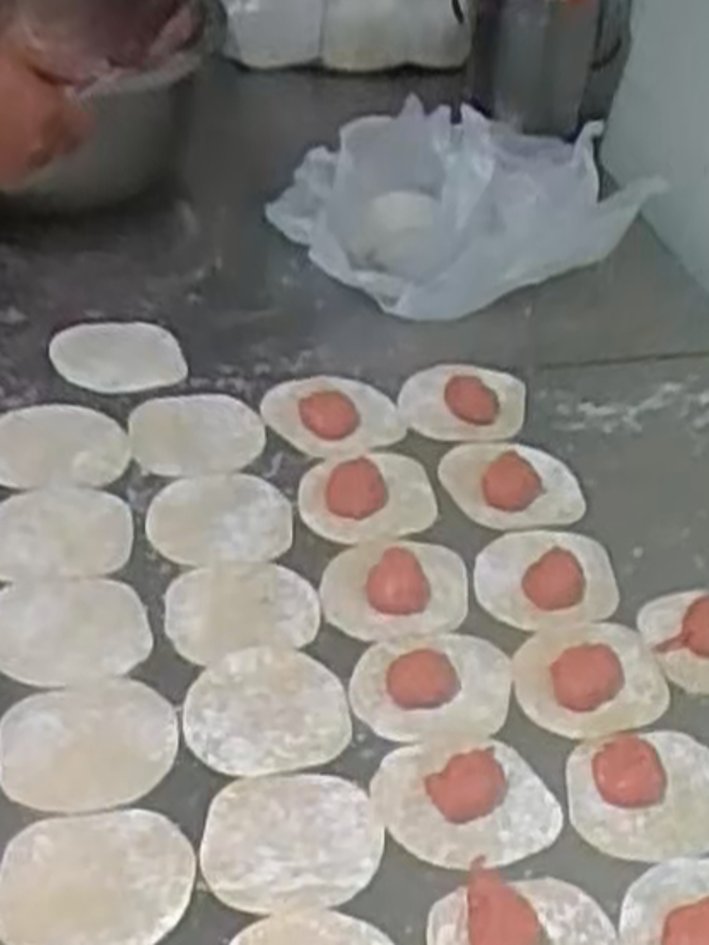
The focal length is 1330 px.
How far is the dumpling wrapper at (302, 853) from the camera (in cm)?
63.1
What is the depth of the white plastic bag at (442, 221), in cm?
99.2
